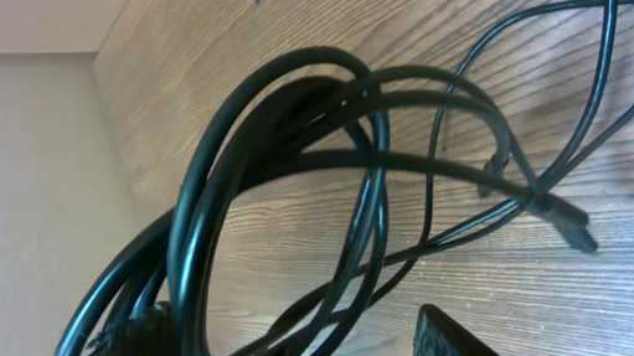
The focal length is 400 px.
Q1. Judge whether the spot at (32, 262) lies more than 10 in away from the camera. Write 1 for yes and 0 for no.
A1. 1

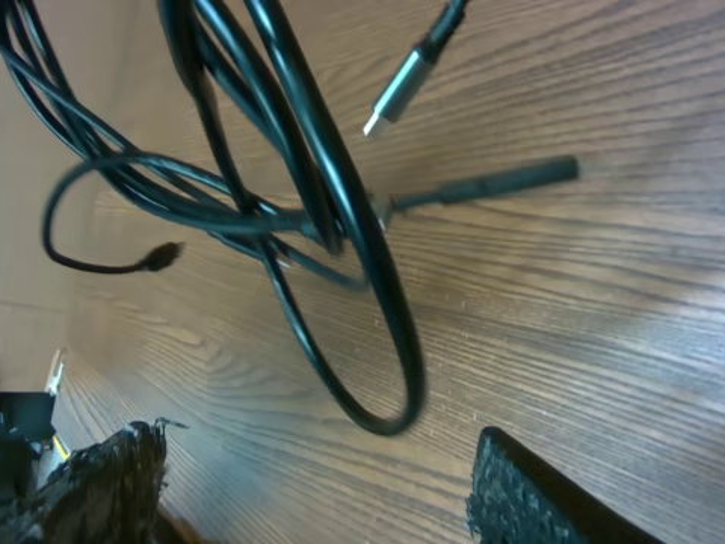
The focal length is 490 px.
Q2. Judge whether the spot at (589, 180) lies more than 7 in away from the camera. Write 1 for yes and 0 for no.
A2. 1

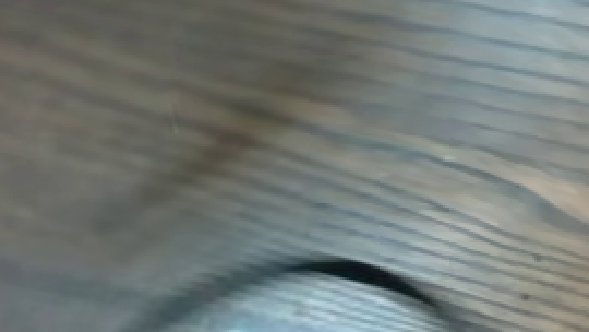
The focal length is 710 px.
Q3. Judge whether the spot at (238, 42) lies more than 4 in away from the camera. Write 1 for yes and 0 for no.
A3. 1

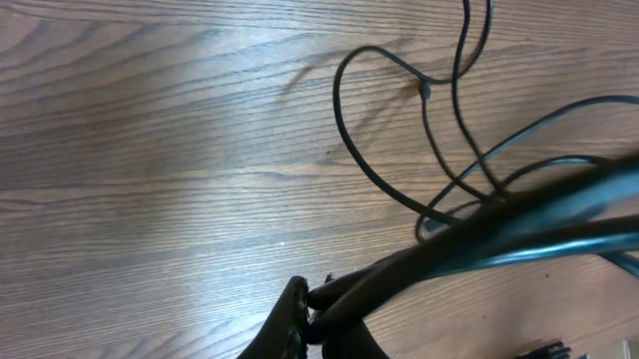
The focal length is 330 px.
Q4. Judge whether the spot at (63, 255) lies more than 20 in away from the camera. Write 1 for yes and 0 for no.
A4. 0

